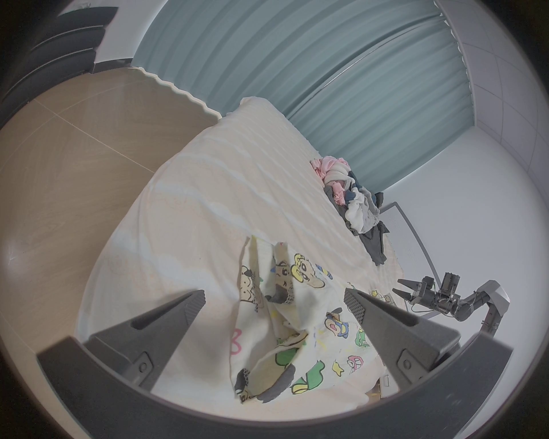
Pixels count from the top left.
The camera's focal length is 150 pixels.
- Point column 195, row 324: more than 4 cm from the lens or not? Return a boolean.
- True
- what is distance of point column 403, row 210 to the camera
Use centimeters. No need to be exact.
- 157 cm
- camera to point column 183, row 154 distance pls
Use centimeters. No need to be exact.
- 18 cm
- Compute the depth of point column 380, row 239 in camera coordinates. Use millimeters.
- 690 mm
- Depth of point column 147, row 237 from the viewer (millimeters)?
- 94 mm
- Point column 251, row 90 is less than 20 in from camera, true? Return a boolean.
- False
